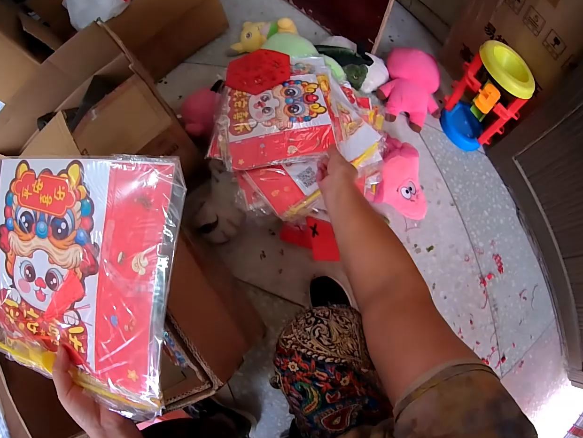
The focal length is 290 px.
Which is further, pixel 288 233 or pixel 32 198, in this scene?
pixel 288 233

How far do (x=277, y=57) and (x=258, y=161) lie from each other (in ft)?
0.967

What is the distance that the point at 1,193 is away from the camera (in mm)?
197

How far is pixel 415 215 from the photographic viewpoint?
667 mm

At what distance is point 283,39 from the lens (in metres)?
0.655

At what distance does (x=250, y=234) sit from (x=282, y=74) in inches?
15.82

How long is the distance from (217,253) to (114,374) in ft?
1.657

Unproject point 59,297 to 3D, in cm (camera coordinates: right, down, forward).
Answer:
(-22.3, 7.4, 20.6)

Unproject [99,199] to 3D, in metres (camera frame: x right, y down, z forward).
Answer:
(-0.167, -0.020, 0.214)

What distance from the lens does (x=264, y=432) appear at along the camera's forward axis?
0.613m

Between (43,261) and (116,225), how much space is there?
104mm

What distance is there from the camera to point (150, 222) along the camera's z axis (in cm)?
21.4

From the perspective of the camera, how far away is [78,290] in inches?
8.19

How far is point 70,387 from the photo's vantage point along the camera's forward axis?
18.2 centimetres

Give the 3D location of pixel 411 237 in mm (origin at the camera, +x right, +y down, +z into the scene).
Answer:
(317, 44, 711)

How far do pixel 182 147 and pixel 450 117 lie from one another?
30.51 inches

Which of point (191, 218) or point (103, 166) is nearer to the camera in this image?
point (103, 166)

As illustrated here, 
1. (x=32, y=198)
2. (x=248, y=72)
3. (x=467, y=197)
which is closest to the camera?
(x=32, y=198)

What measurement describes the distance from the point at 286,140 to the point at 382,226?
275mm

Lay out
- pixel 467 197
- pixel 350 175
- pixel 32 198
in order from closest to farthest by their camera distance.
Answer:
pixel 32 198, pixel 350 175, pixel 467 197

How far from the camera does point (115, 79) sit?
58.8 centimetres

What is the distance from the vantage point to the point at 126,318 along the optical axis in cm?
20.2
